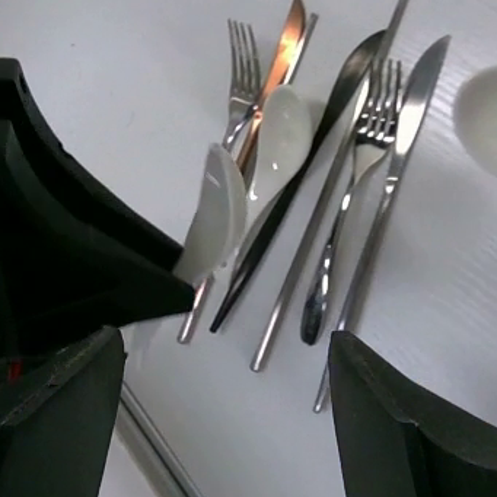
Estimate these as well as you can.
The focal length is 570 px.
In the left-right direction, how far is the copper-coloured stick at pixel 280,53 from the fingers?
Probably 2.6 cm right.
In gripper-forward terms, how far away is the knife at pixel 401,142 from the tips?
That'd be 16.4 cm.
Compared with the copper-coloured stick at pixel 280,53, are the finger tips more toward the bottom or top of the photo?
The finger tips are nearer the bottom of the photo than the copper-coloured stick at pixel 280,53.
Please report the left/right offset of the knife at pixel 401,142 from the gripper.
8.7 cm right, roughly.
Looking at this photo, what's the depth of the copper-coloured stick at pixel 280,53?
It's about 35.2 cm away.
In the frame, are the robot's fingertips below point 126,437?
No.
